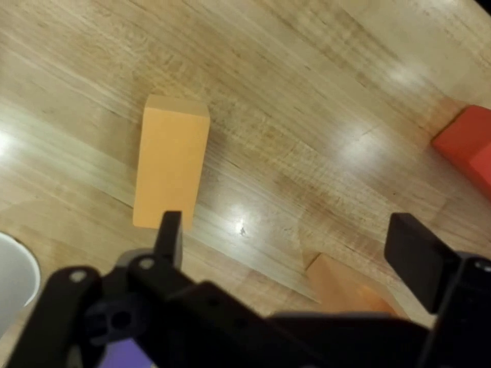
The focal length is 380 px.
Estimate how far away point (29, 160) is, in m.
0.242
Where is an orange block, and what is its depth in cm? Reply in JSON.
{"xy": [172, 164], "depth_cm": 21.3}
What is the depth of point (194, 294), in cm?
9.2
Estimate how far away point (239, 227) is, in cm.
28.4
